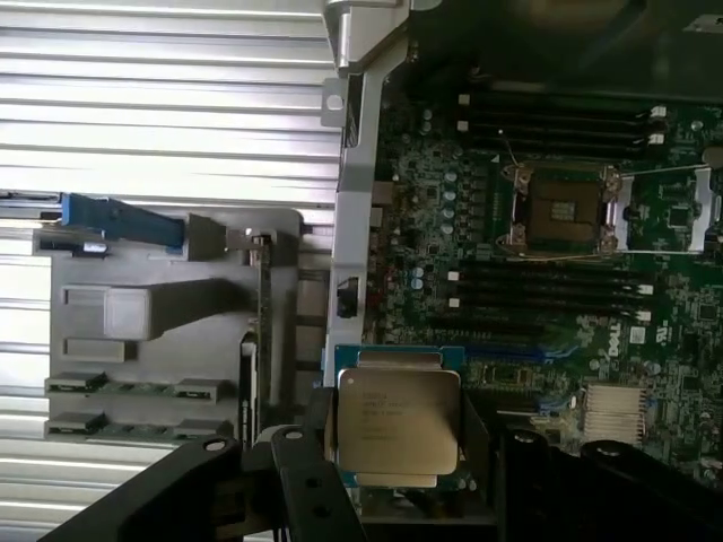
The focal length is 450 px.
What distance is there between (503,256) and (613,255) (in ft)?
0.291

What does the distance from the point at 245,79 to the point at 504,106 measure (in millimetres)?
218

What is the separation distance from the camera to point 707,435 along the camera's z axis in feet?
1.169

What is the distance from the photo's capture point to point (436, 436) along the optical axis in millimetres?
136

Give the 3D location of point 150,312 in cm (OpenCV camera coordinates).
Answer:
(-11.5, 2.0, 24.3)

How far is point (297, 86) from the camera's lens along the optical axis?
37.8 centimetres

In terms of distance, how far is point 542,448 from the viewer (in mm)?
99

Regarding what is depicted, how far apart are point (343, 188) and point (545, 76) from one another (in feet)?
0.700

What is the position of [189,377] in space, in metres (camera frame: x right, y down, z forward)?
(-0.148, 0.088, 0.383)

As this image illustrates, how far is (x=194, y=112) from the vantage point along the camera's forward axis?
1.259 feet

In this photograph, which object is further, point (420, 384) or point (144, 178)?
point (144, 178)

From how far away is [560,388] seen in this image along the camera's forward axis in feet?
1.179

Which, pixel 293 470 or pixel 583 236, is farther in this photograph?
pixel 583 236

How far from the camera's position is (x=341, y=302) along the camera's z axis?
8.38 inches

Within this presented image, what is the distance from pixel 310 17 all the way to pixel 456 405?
14.19 inches

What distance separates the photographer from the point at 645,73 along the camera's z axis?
1.018 feet

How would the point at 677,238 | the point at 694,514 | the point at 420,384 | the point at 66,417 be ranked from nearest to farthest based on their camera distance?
the point at 694,514 → the point at 420,384 → the point at 677,238 → the point at 66,417

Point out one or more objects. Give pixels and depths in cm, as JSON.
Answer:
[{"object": "cpu", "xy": [397, 420], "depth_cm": 13.7}]
